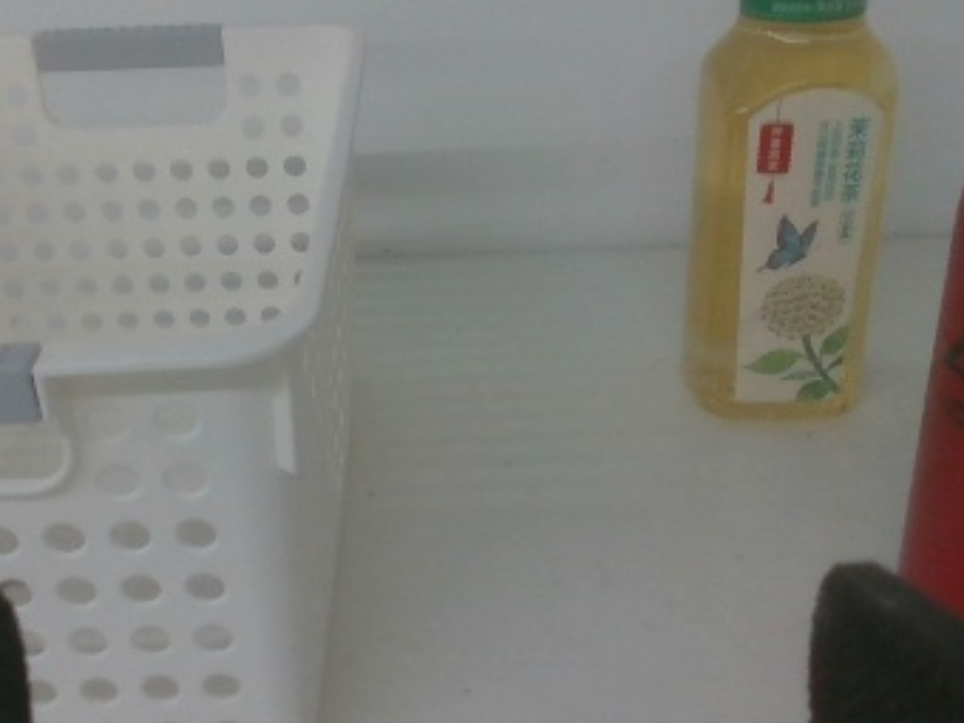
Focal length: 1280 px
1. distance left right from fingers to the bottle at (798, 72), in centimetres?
right 13 cm
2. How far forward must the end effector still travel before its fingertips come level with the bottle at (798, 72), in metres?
approximately 0.33 m
